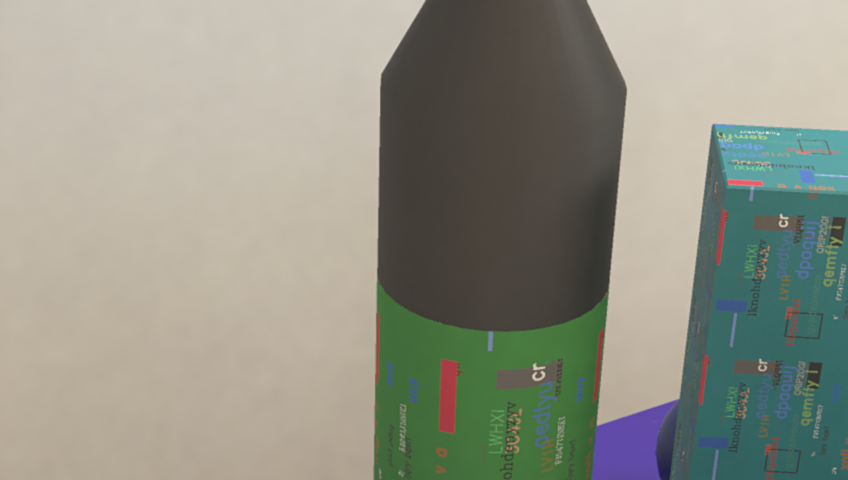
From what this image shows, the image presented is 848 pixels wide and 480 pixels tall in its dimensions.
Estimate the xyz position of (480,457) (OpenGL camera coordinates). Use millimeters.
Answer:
(21, -80, -599)

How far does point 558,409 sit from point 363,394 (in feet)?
1.482

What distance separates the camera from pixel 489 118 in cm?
53.9

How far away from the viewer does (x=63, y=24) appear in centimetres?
82.9

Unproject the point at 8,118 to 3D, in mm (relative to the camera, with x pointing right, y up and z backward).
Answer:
(-214, 63, -834)

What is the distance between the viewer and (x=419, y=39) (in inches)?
21.89

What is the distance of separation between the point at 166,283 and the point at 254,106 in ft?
0.375

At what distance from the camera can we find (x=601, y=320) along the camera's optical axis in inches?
23.68

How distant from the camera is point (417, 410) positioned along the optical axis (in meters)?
0.601

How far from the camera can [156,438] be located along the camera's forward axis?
0.968m

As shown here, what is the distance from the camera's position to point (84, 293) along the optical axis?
0.901m

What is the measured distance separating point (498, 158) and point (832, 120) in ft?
2.226

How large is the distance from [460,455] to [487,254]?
0.280ft

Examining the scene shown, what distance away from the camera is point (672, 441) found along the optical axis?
706 mm

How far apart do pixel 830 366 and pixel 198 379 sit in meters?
0.482

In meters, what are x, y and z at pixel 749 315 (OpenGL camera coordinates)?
(0.114, -0.027, -0.569)

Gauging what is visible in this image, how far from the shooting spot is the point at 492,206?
552 millimetres

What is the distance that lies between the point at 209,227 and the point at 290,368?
120 mm
